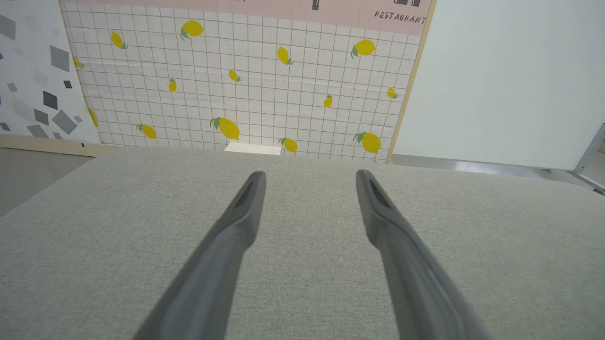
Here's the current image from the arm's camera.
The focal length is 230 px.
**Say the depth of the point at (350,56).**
82.5 cm

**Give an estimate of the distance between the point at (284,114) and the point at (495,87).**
93.9 cm

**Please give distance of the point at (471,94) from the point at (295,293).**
118.5 cm

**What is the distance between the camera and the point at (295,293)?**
21.5 cm

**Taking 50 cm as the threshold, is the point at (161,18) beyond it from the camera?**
yes

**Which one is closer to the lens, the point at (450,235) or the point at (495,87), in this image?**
the point at (450,235)

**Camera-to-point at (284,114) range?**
93.3 cm

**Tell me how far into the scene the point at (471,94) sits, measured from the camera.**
101.4 cm

